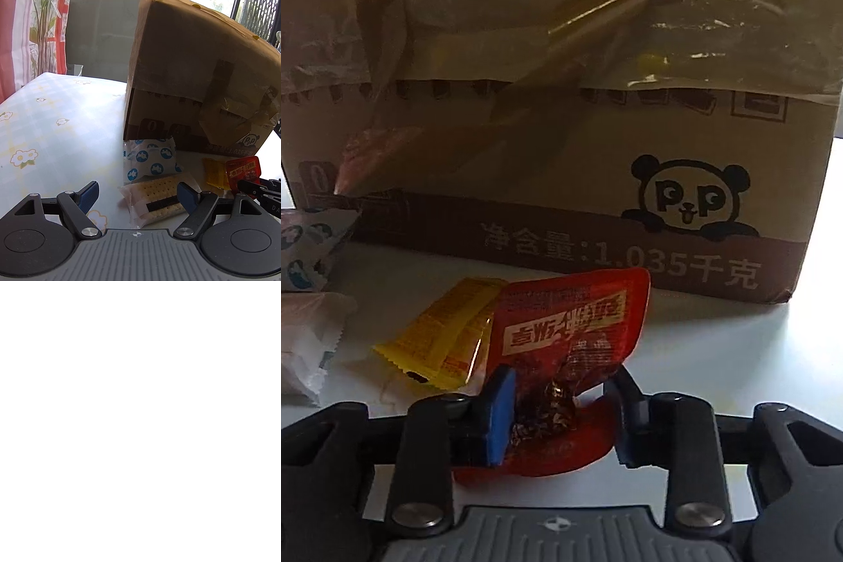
From the camera's point of view, is pixel <435, 281> or the red packet seen at <561, 343> farther away?
pixel <435, 281>
Which has the lower depth value, pixel <705, 427> or pixel <835, 285>?
pixel <705, 427>
the depth at pixel <570, 302>? A rough figure will do.
13 cm
Identify the one closer to the camera: pixel <840, 402> or pixel <794, 305>.
pixel <840, 402>
Measure the red packet seen at <561, 343> to pixel <435, 281>, straight line. A rough figure will do.
12 cm
distance camera pixel <815, 301>
A rough figure will do.
20 cm
Please determine how far apart pixel <840, 402> and pixel <815, 301> are. A rough figure will do.
6 cm
